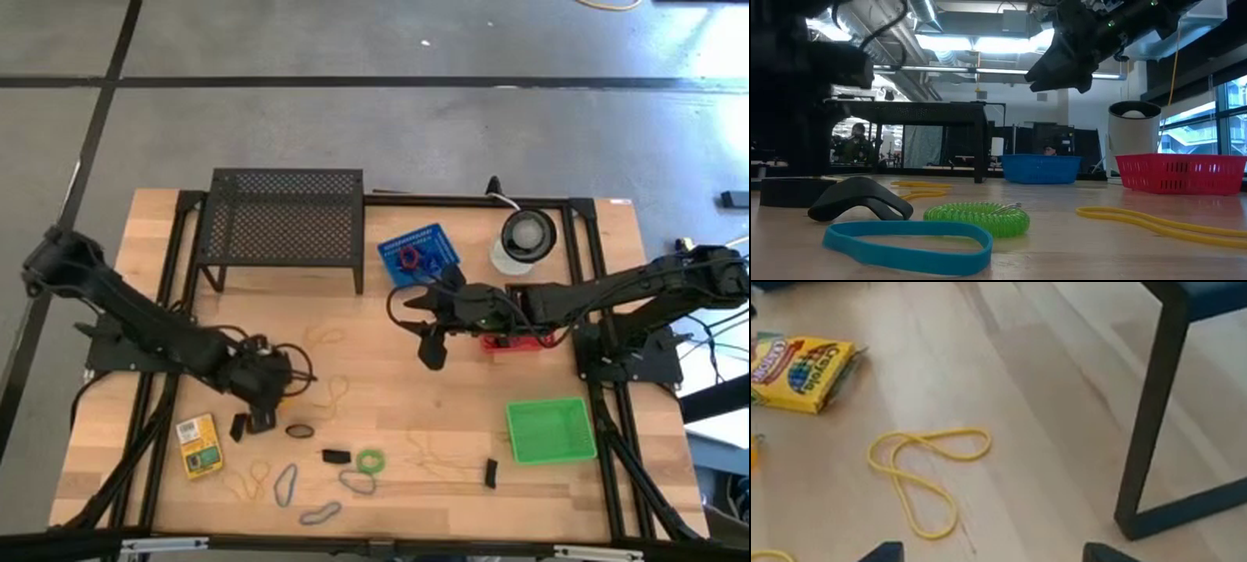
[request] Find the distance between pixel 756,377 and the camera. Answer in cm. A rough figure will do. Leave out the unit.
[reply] 39
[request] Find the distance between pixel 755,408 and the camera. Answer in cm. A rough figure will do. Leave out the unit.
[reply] 38
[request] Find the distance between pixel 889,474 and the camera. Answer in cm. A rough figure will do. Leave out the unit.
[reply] 33
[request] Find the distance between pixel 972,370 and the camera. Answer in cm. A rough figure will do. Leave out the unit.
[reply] 40
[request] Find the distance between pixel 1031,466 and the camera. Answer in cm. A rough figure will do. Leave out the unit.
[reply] 34
